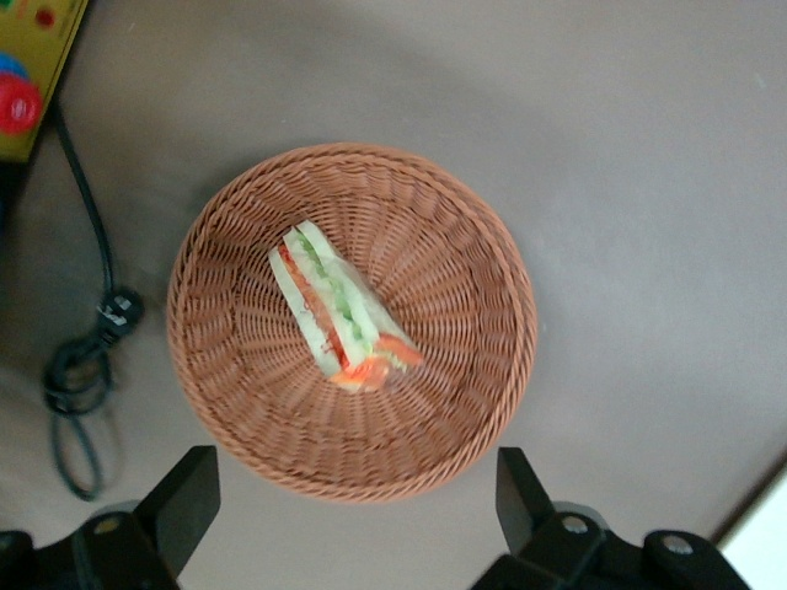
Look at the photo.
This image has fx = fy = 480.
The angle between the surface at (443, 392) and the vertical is 83 deg.
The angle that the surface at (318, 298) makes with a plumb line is 39 deg.
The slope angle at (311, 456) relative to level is 60 deg.
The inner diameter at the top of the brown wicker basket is 27.2 cm.
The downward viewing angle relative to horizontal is 79 deg.
